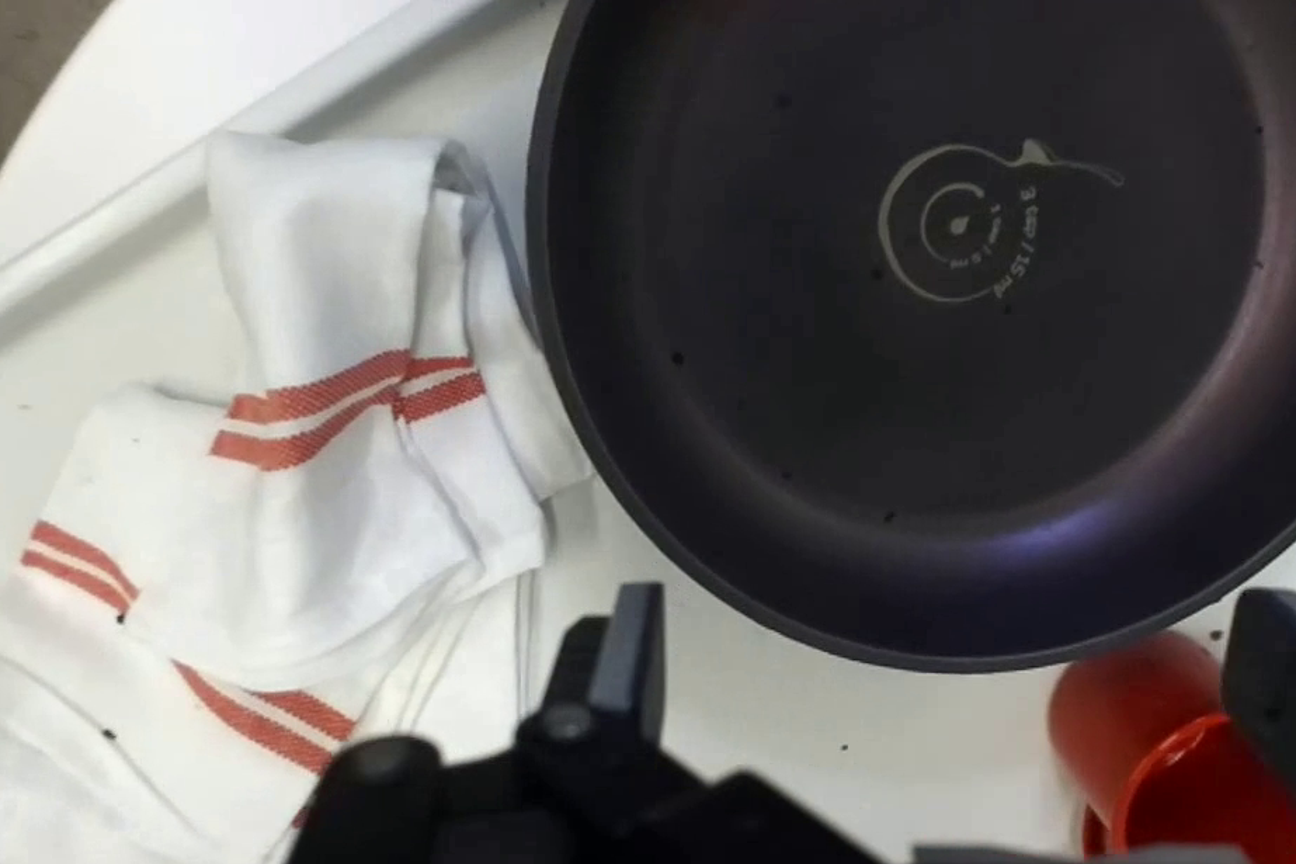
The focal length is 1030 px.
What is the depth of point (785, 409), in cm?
40.7
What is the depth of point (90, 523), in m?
0.379
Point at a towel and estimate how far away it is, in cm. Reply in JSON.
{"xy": [257, 609], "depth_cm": 33.2}
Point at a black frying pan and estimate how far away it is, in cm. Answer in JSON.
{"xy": [1006, 264], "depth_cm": 38.9}
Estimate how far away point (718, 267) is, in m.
0.384
